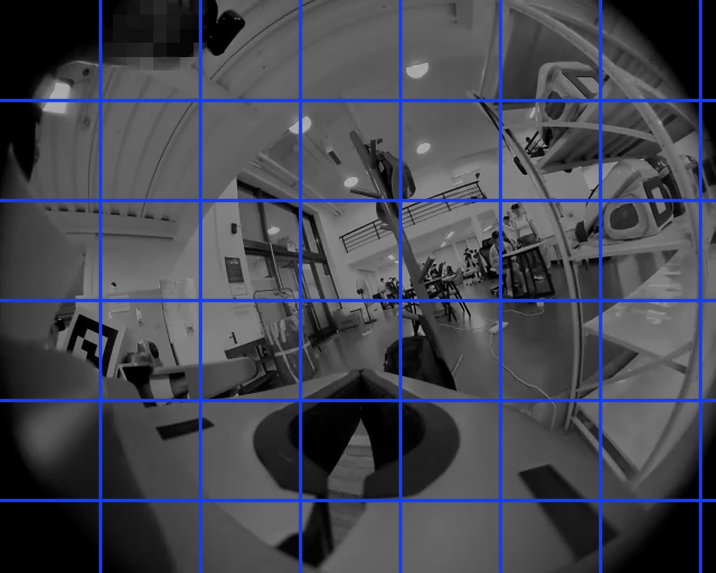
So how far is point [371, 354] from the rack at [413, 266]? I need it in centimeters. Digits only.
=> 234
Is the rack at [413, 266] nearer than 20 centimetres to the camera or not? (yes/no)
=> no
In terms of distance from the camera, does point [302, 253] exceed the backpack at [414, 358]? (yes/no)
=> yes
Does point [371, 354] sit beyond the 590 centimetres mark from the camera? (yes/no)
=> no
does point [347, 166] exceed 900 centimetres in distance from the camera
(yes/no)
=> no
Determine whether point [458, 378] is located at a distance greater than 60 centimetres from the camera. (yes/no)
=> yes
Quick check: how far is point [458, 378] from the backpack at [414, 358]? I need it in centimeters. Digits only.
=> 110
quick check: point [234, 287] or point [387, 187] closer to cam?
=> point [387, 187]
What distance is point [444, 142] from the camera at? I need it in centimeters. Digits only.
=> 434
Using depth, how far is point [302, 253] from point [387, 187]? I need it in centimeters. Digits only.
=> 459
